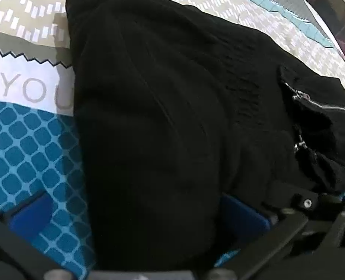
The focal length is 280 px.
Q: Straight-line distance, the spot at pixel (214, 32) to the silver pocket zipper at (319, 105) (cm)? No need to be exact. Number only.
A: 18
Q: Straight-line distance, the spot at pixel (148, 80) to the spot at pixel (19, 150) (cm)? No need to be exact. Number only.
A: 8
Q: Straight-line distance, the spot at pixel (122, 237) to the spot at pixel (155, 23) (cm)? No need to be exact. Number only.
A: 14
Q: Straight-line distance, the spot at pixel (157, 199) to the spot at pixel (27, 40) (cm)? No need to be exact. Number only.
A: 15
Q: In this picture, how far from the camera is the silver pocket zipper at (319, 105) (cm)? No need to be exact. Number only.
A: 31
